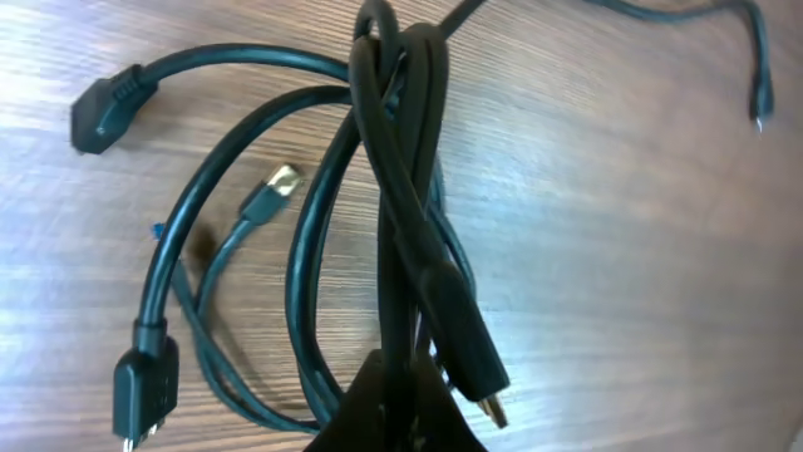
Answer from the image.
(1) Against the small plug at (266, 201), is the chunky black plug at (109, 102) down or up in the picture?
Solution: Up
(2) When the chunky black plug at (109, 102) is moved to the small plug at (266, 201), does it go right or left in the photo?
Solution: Right
